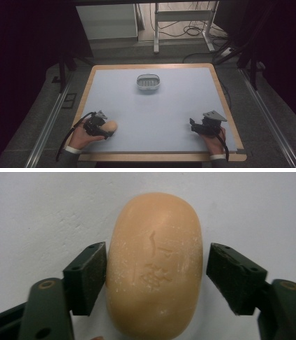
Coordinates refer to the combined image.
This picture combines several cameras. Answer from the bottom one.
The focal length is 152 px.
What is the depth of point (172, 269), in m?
0.08
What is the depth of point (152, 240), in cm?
7.7
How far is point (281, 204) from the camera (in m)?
0.12
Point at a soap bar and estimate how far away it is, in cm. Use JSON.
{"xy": [155, 264], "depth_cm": 7.5}
